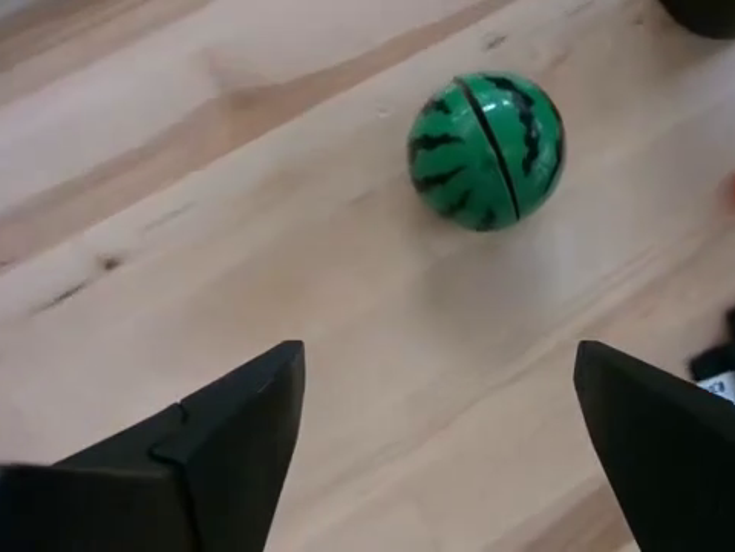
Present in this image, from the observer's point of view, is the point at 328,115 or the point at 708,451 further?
the point at 328,115

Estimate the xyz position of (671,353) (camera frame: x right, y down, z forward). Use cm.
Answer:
(15.7, 4.0, 24.3)

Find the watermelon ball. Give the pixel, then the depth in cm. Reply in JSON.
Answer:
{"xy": [487, 152], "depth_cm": 17.0}

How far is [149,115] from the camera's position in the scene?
8.54 inches

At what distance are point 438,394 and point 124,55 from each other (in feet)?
0.661

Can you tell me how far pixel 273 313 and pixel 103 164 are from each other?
94mm

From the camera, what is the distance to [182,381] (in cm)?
22.5

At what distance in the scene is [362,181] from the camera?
22.5 cm

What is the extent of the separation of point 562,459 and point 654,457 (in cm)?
18.4

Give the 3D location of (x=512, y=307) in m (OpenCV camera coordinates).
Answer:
(0.070, 0.015, 0.235)

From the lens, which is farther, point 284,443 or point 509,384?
point 509,384

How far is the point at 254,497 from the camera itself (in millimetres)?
80

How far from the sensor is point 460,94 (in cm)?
17.7

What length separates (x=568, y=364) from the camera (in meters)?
0.238

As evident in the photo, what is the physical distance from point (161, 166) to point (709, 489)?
218 mm

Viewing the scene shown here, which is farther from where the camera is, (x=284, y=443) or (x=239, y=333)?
(x=239, y=333)

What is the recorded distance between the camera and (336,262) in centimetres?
22.7

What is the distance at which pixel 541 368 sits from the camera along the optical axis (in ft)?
0.779
